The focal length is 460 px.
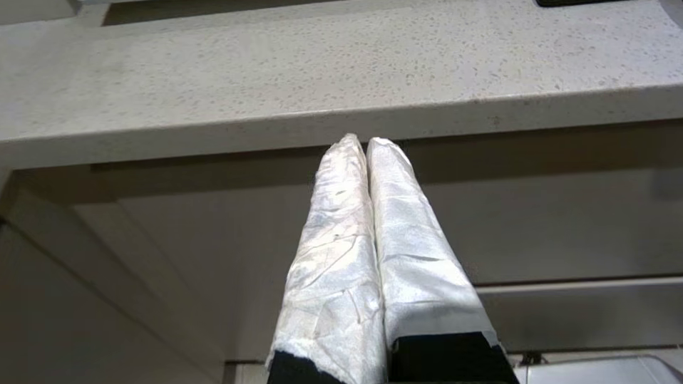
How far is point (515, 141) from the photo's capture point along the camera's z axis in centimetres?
41.2

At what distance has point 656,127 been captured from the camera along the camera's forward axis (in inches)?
15.57

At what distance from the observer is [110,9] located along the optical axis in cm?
46.5

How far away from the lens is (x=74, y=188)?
46.8 cm
